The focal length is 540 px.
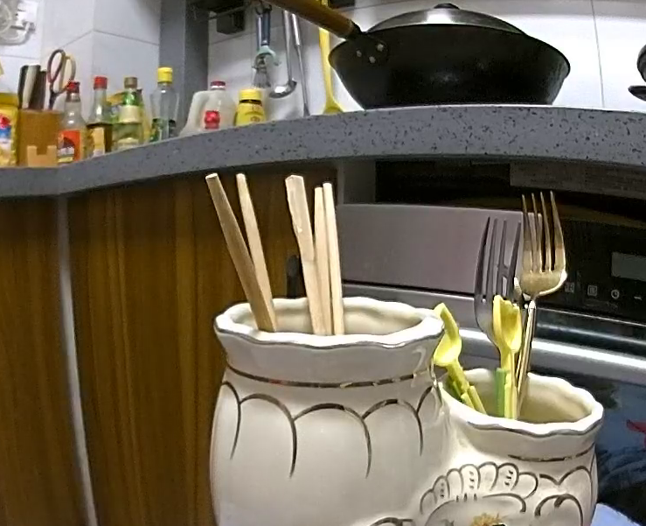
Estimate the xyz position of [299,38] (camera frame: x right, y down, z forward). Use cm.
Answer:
(-3.9, -50.8, 114.2)

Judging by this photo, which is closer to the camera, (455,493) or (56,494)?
(455,493)

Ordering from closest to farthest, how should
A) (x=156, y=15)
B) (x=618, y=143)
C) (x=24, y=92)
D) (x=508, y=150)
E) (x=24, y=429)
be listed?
1. (x=618, y=143)
2. (x=508, y=150)
3. (x=24, y=429)
4. (x=24, y=92)
5. (x=156, y=15)

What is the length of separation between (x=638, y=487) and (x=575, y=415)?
0.998ft

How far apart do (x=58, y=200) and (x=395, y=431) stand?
0.744m

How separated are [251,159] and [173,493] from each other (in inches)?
18.28

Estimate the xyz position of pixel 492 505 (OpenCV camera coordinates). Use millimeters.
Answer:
(66, 87, 180)

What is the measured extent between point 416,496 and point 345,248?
362mm

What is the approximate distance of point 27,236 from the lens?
715 mm

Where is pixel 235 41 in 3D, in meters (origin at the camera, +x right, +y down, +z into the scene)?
(-0.200, -0.568, 1.273)

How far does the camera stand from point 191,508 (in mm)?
661

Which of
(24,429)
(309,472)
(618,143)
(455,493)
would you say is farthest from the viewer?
(24,429)

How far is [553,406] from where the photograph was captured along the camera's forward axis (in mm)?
233

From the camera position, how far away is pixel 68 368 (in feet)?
2.553

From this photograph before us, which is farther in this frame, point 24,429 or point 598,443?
point 24,429

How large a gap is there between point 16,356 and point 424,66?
0.697 meters

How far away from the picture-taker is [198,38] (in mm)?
1291

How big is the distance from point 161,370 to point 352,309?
503mm

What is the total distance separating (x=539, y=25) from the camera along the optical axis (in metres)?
0.909

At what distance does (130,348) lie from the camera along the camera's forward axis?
698mm

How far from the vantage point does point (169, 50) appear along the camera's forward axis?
127.5cm

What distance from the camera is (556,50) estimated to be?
643 mm

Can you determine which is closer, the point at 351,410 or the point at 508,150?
the point at 351,410
